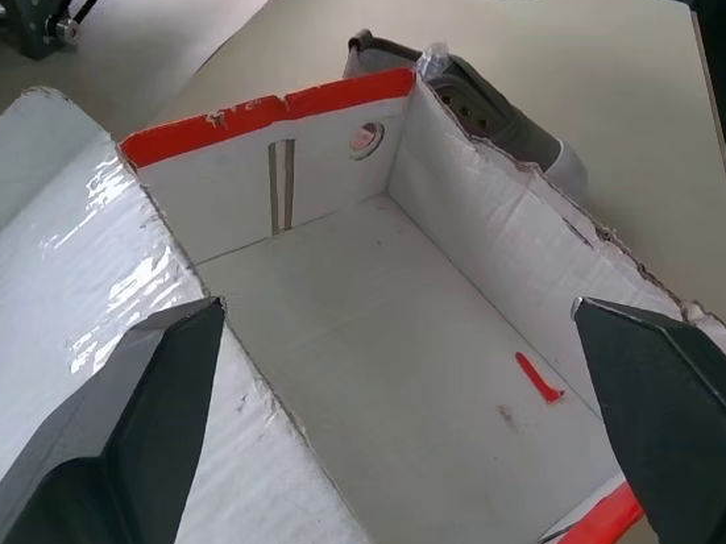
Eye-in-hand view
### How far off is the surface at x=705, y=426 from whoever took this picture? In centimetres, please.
Approximately 6.9 centimetres

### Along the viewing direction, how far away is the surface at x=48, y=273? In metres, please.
Approximately 0.169 metres

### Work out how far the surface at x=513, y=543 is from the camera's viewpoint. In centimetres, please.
Approximately 19.3 centimetres

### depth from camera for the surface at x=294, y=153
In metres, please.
Approximately 0.242 metres

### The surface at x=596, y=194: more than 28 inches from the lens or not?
No

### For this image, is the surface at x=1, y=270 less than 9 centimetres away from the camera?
No

